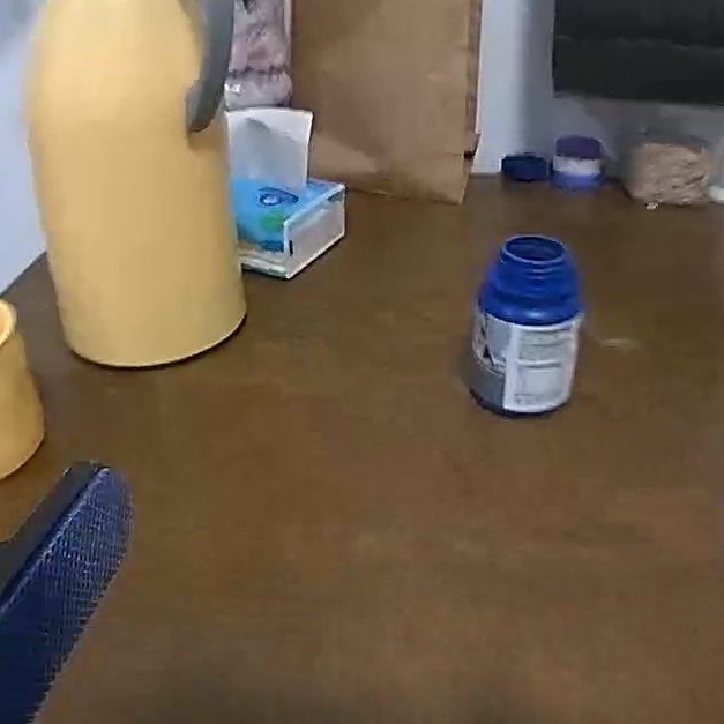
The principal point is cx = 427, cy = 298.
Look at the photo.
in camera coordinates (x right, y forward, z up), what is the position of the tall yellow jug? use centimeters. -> [-17.0, 38.7, 7.8]
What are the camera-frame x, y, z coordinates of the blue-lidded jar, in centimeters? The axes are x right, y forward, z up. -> [5.6, 39.4, -3.8]
